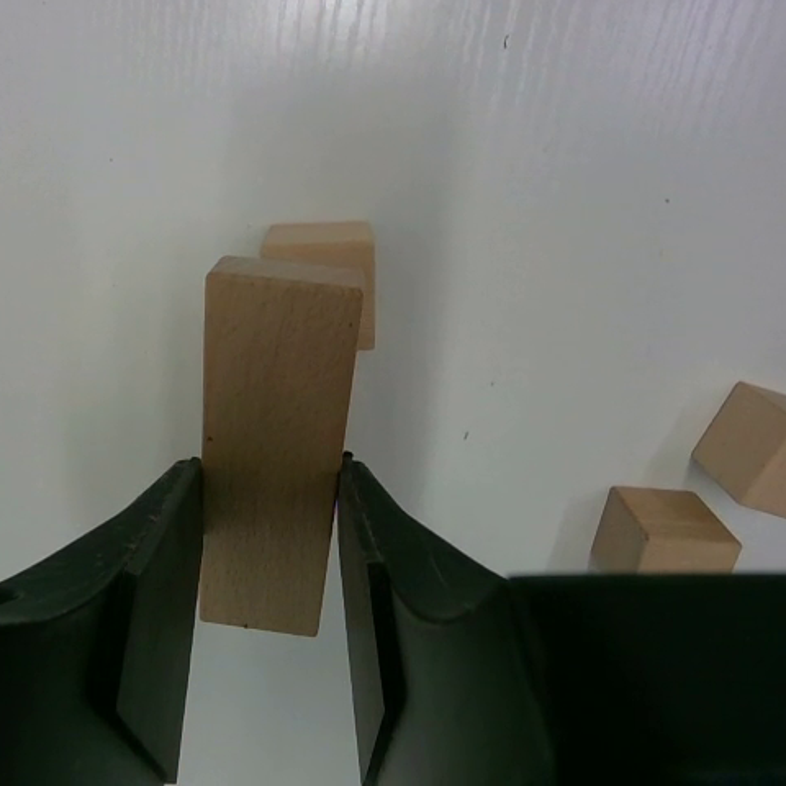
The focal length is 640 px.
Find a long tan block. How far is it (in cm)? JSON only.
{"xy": [280, 318], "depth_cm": 12.2}
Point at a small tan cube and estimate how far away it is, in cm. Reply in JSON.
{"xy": [757, 449], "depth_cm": 18.9}
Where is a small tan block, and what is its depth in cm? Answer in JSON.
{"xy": [655, 531], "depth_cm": 20.0}
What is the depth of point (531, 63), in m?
0.169
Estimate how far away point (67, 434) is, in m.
0.225
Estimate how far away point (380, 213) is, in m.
0.187
